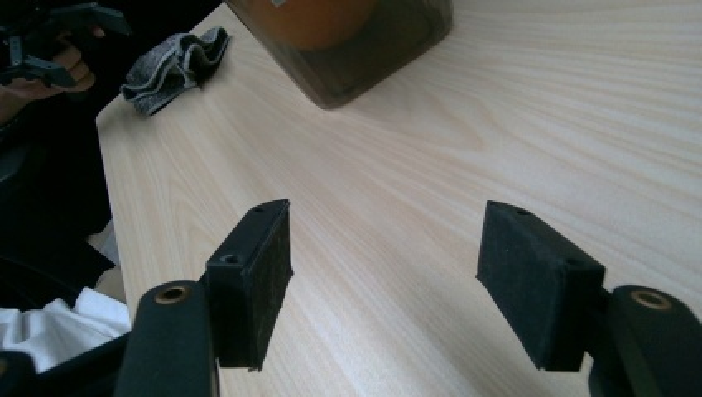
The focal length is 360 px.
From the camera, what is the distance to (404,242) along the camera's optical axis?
18.5cm

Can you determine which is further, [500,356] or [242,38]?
[242,38]

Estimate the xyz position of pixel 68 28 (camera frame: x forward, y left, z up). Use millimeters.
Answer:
(405, 320, 192)

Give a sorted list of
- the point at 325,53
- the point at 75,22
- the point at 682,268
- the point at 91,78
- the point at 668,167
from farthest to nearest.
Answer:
the point at 91,78, the point at 75,22, the point at 325,53, the point at 668,167, the point at 682,268

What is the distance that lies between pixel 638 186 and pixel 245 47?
42.6 centimetres

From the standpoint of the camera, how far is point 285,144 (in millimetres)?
284

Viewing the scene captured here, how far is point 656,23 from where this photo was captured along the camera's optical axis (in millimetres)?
189

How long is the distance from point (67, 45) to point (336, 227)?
43.4 cm

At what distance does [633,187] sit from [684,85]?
0.060 m

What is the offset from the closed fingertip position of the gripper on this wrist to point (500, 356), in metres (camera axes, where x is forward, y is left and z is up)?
(0.025, -0.049, -0.054)

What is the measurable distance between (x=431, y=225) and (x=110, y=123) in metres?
0.540

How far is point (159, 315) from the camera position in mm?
60

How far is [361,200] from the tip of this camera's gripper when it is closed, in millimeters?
102

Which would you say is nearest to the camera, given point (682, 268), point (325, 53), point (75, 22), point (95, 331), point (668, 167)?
point (682, 268)

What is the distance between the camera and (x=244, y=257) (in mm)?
72

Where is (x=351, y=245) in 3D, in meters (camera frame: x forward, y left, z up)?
(0.200, 0.000, -0.026)

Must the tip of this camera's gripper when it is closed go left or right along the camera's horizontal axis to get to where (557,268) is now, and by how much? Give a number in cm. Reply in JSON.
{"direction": "right", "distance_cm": 3.1}

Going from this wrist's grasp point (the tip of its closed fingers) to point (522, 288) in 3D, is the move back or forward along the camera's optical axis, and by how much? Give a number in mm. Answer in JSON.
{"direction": "back", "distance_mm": 31}

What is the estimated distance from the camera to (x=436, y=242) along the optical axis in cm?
17.7

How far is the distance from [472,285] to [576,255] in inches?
3.56

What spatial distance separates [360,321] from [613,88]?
17.1 centimetres

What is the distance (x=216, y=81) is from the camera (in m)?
0.425

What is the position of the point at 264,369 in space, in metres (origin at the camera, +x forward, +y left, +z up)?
(0.181, 0.044, -0.087)

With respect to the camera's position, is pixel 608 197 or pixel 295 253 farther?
pixel 295 253

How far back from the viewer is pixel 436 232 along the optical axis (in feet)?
0.590

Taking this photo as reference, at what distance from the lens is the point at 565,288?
0.068 m

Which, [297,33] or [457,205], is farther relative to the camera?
[297,33]
